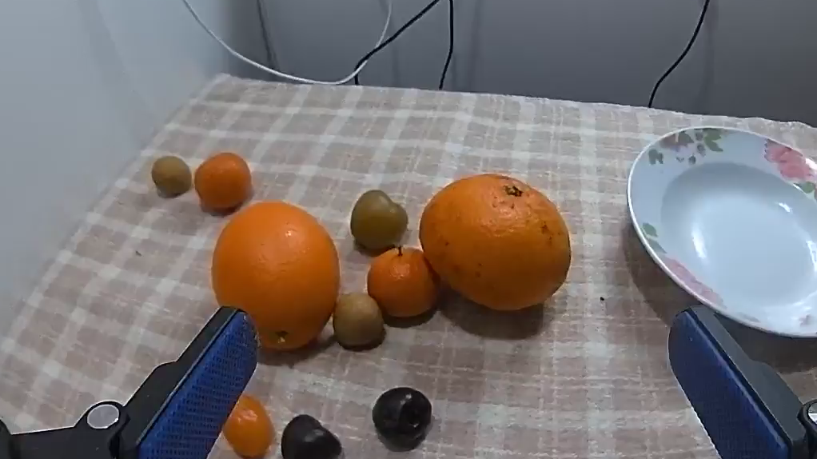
### i wonder if the brown fruit near <355, 323> is wider than 0.01 m
yes

### Find the distance between the smooth orange near <275, 262> and the brown fruit near <355, 323>. Give it in meters. Number only.
0.047

### Which one is deeper in the image, the plate near <746, 222> or the smooth orange near <275, 262>?
plate

### What depth would a depth sensor at the camera report for the brown fruit near <355, 323>? Give it in meters. Number only.
0.216

